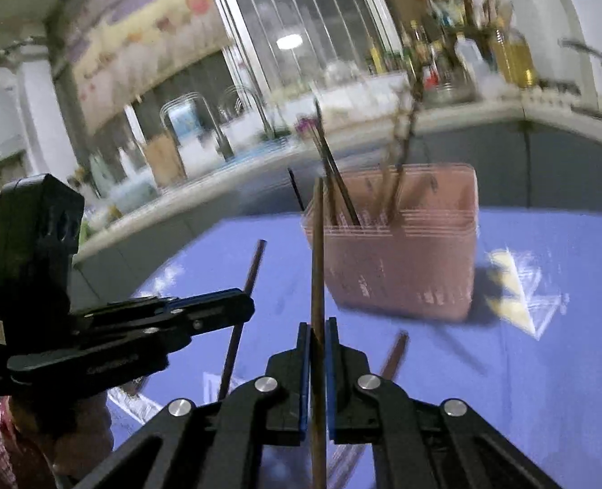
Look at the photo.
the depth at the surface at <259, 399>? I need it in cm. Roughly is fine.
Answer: I'd estimate 7 cm.
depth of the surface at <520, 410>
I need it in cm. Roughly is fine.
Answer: The surface at <520, 410> sits about 13 cm away.
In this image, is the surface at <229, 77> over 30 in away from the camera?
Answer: yes
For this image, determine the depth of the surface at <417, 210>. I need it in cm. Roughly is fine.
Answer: It's 28 cm away.
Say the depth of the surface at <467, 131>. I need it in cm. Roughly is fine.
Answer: 63 cm from the camera.
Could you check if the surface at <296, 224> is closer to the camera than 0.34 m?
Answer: no
